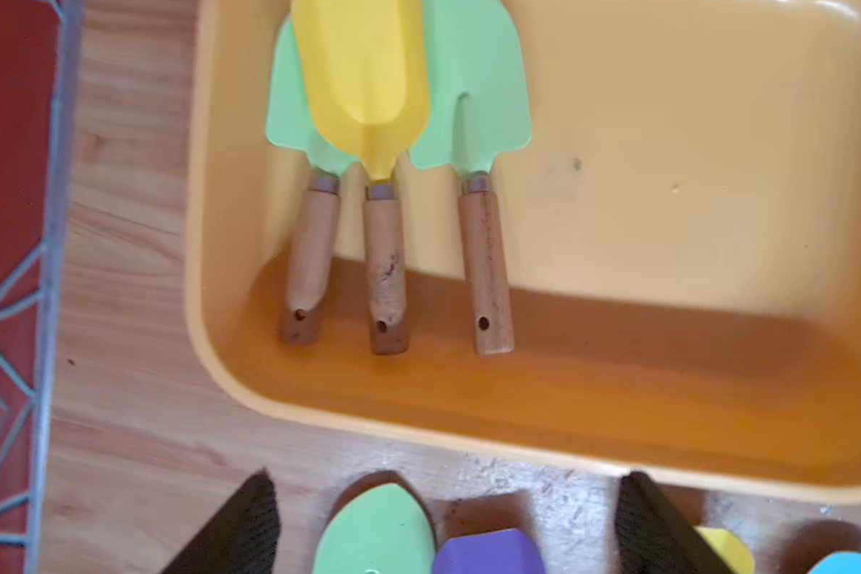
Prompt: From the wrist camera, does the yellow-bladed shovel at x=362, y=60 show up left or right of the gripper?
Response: I'm going with left.

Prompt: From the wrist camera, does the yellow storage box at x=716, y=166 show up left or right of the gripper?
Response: I'm going with right.

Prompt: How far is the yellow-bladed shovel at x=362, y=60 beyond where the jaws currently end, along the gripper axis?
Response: Looks like 19.7 cm.

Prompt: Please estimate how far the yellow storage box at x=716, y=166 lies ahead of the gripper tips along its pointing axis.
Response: Close to 19.1 cm.

